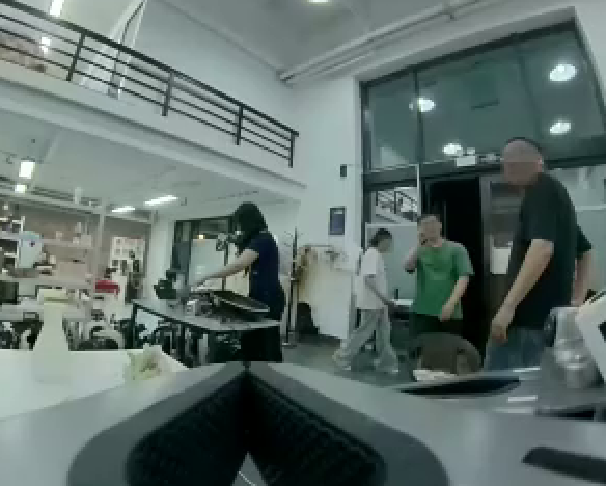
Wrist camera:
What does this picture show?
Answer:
It shows several people standing, walking and working in a bright indoor workspace with tables, shelves and an upper level with a railing, seen past dark gripper parts at the bottom.
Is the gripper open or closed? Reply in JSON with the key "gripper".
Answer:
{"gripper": "closed"}
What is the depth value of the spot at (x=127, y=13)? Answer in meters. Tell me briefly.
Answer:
Looks like 3.88 m.
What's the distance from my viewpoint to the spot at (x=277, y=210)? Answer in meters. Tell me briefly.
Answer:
About 5.61 m.
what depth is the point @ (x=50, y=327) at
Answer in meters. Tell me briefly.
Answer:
Roughly 0.62 m from the viewpoint.
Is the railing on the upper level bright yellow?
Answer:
No, it's black.
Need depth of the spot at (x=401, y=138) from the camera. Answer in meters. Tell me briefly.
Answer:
Roughly 4.72 m from the viewpoint.
